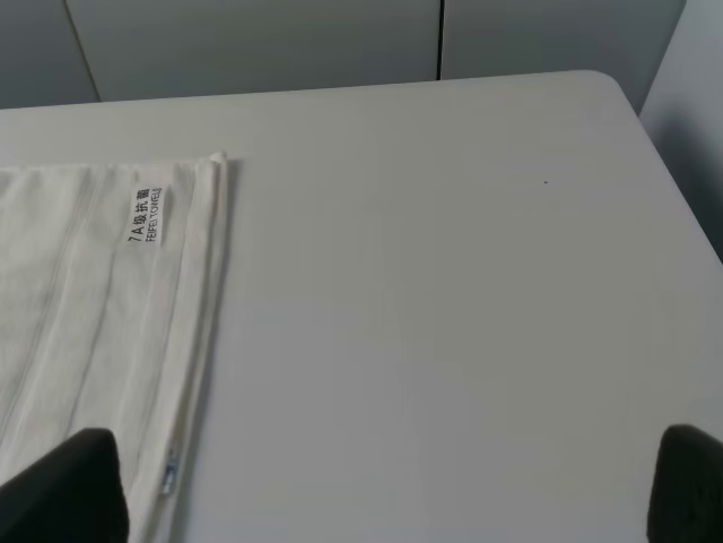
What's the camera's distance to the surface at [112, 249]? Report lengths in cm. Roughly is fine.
Around 52 centimetres.
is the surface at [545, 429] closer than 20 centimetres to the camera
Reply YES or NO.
NO.
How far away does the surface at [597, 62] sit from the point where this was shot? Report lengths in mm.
Around 815 millimetres.
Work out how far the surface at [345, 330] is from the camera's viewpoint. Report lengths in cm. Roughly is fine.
Around 46 centimetres.
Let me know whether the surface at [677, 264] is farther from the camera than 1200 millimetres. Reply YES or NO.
NO.
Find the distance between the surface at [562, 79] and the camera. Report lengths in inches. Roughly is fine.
Around 26 inches.
